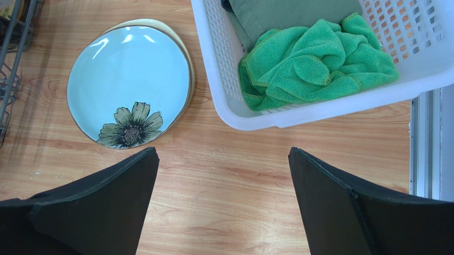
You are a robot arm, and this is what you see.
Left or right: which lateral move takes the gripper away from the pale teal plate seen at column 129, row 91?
right
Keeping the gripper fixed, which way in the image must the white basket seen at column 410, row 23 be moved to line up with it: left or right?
left
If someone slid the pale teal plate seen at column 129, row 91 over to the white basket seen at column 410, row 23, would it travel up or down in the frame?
up
